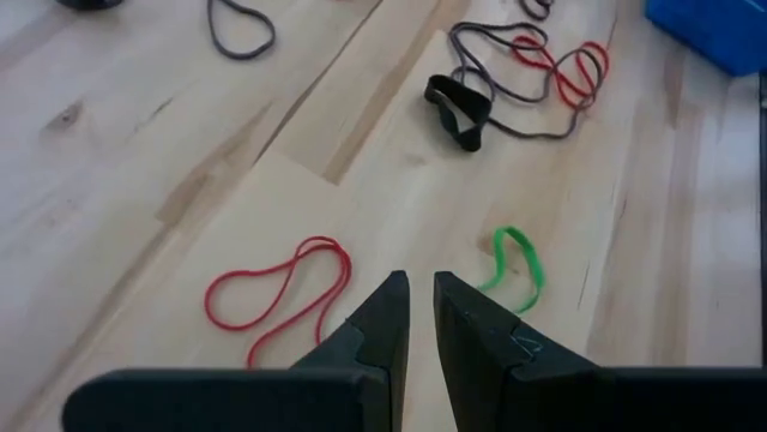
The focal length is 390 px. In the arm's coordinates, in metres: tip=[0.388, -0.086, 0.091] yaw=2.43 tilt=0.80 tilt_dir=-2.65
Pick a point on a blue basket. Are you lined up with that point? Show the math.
Blue basket: pixel (720, 25)
Going straight down, the gripper lands at: (342, 326)
Offset right in the image ≈ 0.335 m
Offset up in the image ≈ 0.277 m
Image right, in the arm's axes = (cos(yaw), sin(yaw)) = (cos(2.43), sin(2.43)) = (-0.757, 0.653)
Image up, in the arm's axes = (-sin(yaw), cos(yaw)) = (-0.653, -0.757)
Move = offset right · image right + offset up · image up = 0.335 · (-0.757, 0.653) + 0.277 · (-0.653, -0.757) = (-0.434, 0.009) m
Goal = tip + move = (0.388, -0.086) + (-0.434, 0.009) = (-0.046, -0.077) m
Length of the move = √((-0.434)² + 0.009²) = 0.434 m
Lined up (within 0.02 m)? 0.434 ≥ 0.02, so no
